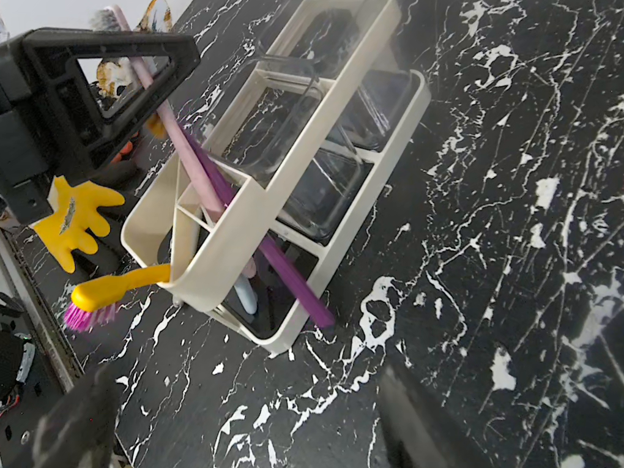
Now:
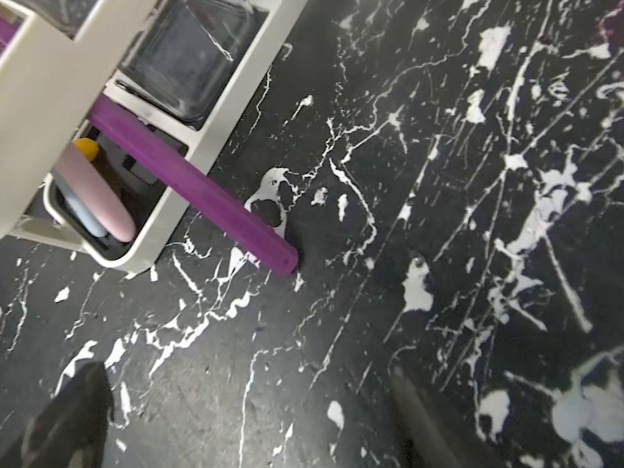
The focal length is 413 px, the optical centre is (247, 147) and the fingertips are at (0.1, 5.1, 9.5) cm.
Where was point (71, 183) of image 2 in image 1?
[245, 278]
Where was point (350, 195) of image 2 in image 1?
[444, 299]
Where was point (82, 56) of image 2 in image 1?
[268, 198]
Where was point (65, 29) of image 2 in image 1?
[260, 182]
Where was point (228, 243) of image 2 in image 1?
[349, 333]
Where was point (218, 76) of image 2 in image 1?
[338, 207]
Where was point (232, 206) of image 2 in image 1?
[352, 304]
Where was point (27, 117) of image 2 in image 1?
[238, 234]
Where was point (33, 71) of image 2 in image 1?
[244, 207]
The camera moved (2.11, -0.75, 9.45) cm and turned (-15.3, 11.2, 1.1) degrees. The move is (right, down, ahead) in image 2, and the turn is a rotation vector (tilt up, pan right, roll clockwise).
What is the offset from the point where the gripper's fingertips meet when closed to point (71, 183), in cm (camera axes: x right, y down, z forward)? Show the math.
In image 1: (245, 278)
Lens distortion: small
Without the rotation = (245, 278) rotated by (15.3, -11.2, -1.1) degrees = (166, 165)
Parallax in x = 166 − 71 = 95 px
Pixels from centre = 166 − 247 = -81 px
Depth = (focal length × move right − pixels from centre × move ahead) / parallax = (413 × 2.11 − (-81) × 9.45) / 95 = (871.43 − (-765.45)) / 95 = 1636.88 / 95 = 17.2 cm
Right of the camera = (x − centre x) × depth / focal length = (71 − 247) × 17.2 / 413 = -7.3 cm
Down from the camera = (y − centre y) × depth / focal length = (183 − 147) × 17.2 / 413 = 1.5 cm
From the fingertips = (right, down, depth) − fingertips = (-7.3, 1.5, 17.2) − (0.1, 5.1, 9.5) = (-7.4, -3.6, 7.7) cm
If I closed now, would that point be between the fingertips? no
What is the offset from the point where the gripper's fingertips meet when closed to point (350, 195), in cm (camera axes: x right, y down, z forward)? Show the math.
In image 1: (444, 299)
Lens distortion: small, but non-square pixels can throw off triangulation
Estimated depth ≈ 18.0 cm
Right of the camera = (x − centre x) × depth / focal length = (350 − 247) × 18.0 / 413 = 4.5 cm
Down from the camera = (y − centre y) × depth / focal length = (195 − 147) × 18.0 / 413 = 2.1 cm
From the fingertips = (right, down, depth) − fingertips = (4.5, 2.1, 18.0) − (0.1, 5.1, 9.5) = (4.4, -3.0, 8.5) cm
If I closed now, would that point be between the fingertips? no
